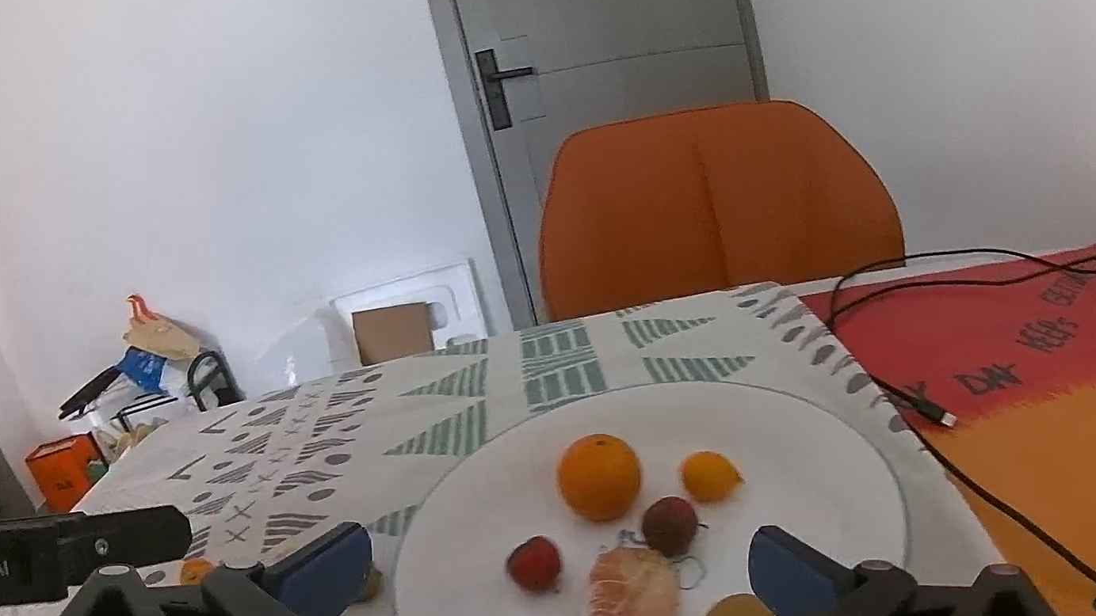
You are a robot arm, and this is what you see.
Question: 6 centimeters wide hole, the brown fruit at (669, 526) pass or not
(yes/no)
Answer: yes

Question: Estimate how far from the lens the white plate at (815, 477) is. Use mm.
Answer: 244 millimeters

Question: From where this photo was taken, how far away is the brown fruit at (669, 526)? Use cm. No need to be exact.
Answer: 24 centimeters

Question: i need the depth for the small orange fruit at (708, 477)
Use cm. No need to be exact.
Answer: 27 centimeters

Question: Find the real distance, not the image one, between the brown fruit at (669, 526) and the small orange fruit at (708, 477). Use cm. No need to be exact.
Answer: 4 centimeters

